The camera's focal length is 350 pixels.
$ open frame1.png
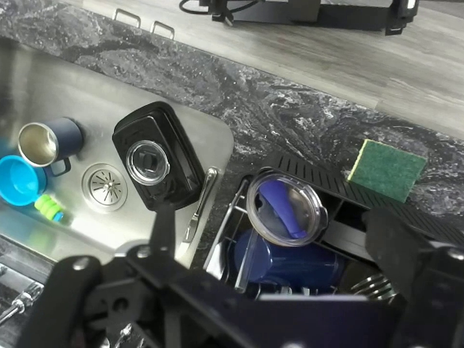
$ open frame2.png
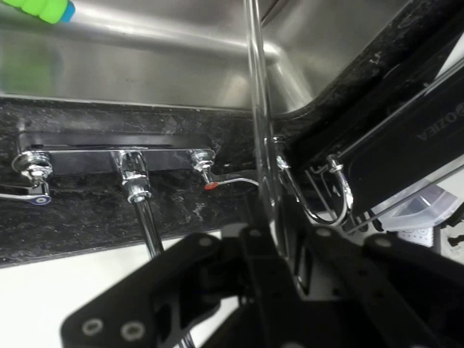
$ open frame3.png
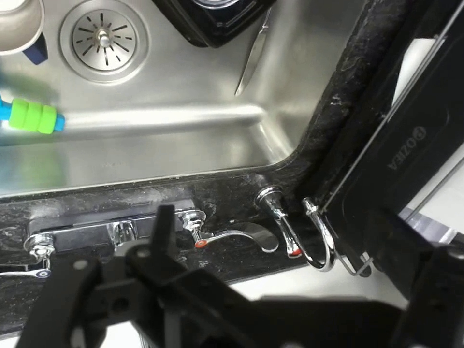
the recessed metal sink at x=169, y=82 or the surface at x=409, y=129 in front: The surface at x=409, y=129
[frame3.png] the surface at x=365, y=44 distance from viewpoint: 44 centimetres
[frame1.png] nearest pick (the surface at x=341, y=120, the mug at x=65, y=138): The surface at x=341, y=120
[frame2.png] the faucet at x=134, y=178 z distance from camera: 40 centimetres
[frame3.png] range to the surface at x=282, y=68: 56 centimetres
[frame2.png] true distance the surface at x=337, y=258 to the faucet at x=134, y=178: 32 centimetres
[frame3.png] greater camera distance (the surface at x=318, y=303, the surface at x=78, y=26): The surface at x=78, y=26
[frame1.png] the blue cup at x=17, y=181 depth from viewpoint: 81 centimetres
